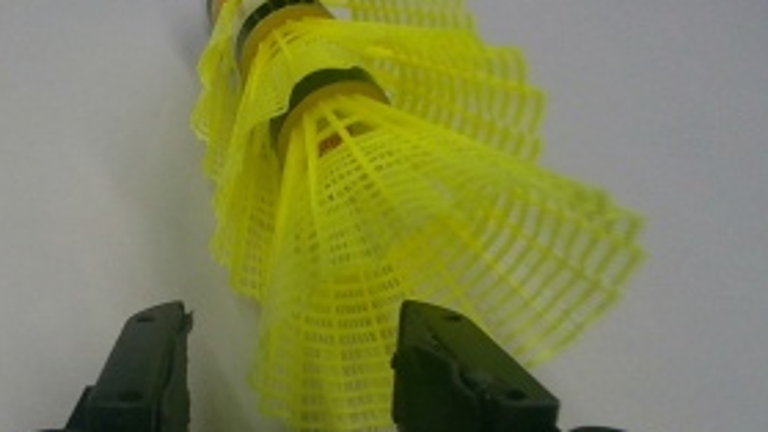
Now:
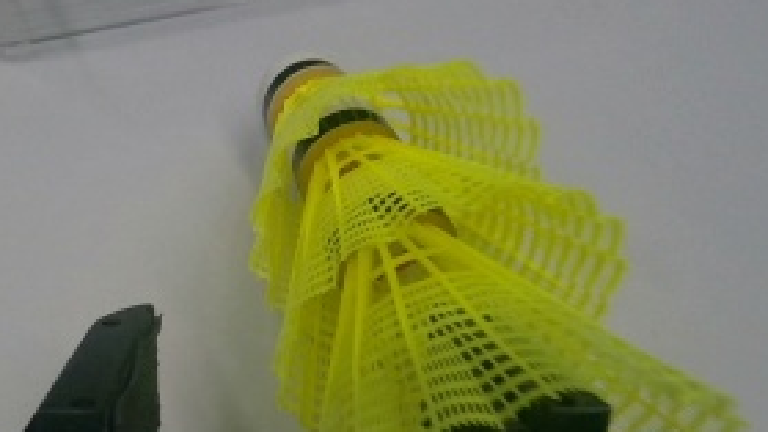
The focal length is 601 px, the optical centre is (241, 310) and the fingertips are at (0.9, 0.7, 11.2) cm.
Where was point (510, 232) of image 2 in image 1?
[445, 90]
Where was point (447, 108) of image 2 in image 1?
out of view
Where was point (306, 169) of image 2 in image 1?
[249, 52]
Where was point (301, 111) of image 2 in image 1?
out of view
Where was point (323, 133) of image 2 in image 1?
[263, 17]
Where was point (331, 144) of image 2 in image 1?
[271, 30]
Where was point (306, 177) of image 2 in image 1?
[248, 61]
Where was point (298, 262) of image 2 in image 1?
[234, 146]
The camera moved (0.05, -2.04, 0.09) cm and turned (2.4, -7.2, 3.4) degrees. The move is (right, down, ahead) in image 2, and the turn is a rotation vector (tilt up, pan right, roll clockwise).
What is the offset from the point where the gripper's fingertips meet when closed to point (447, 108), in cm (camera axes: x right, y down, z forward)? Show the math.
Same point in image 1: out of view, so can't triangulate
Depth ≈ 12.9 cm
Right of the camera = (x − centre x) × depth / focal length = (447 − 241) × 12.9 / 601 = 4.4 cm
Down from the camera = (y − centre y) × depth / focal length = (108 − 310) × 12.9 / 601 = -4.3 cm
From the fingertips = (right, down, depth) − fingertips = (4.4, -4.3, 12.9) − (0.9, 0.7, 11.2) = (3.5, -5.0, 1.7) cm
Between the fingers? no
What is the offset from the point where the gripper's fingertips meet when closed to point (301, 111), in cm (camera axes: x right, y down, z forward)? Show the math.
Same point in image 1: out of view, so can't triangulate
Depth ≈ 13.1 cm
Right of the camera = (x − centre x) × depth / focal length = (301 − 241) × 13.1 / 601 = 1.3 cm
Down from the camera = (y − centre y) × depth / focal length = (111 − 310) × 13.1 / 601 = -4.3 cm
From the fingertips = (right, down, depth) − fingertips = (1.3, -4.3, 13.1) − (0.9, 0.7, 11.2) = (0.4, -5.0, 1.9) cm
Between the fingers? no
